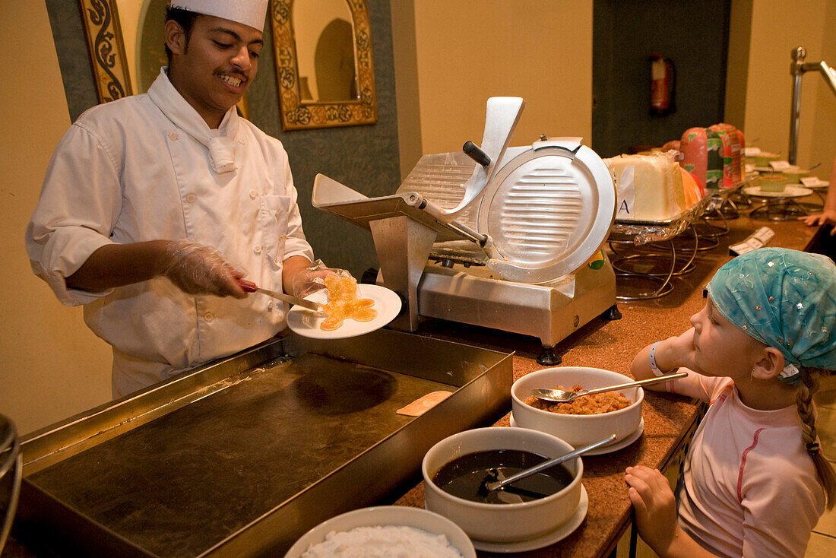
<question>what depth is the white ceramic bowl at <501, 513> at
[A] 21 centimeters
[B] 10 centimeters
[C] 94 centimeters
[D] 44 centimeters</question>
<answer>C</answer>
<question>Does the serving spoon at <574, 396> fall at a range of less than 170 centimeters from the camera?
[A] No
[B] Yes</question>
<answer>B</answer>
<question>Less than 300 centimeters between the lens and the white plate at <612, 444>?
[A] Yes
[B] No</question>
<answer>A</answer>
